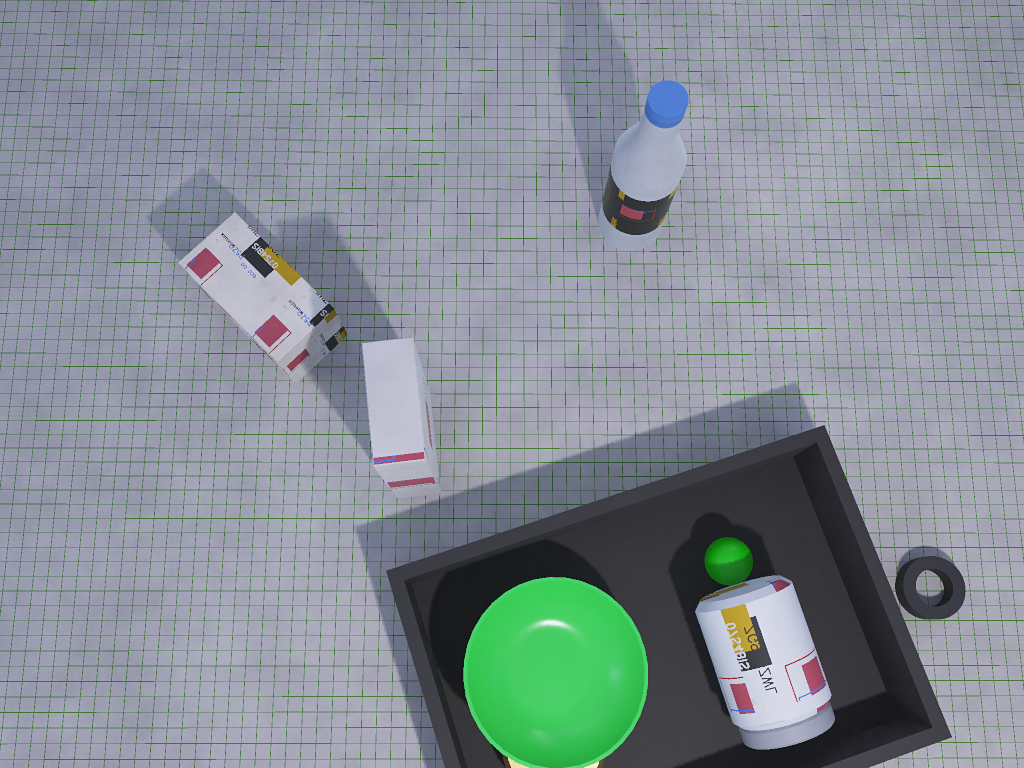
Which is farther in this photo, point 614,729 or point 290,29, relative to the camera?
point 290,29

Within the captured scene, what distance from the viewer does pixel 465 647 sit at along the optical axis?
2.887 feet

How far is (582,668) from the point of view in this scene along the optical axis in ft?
2.76

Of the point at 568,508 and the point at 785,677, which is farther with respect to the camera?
the point at 568,508

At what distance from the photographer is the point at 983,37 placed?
3.363ft

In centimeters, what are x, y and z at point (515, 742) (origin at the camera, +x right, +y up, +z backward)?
(0.3, -28.0, -80.3)

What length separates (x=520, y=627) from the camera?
840 mm

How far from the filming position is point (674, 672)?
0.88m

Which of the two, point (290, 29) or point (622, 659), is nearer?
point (622, 659)

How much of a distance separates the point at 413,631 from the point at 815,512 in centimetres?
36.9

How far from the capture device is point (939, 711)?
802 millimetres

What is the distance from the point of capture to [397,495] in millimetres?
891

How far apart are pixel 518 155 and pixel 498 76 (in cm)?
8.6

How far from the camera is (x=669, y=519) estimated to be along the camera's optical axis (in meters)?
0.91

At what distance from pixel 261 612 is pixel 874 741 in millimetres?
517

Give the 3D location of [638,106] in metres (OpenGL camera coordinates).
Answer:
(0.123, 0.271, -1.004)

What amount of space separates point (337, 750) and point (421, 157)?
54.3 cm
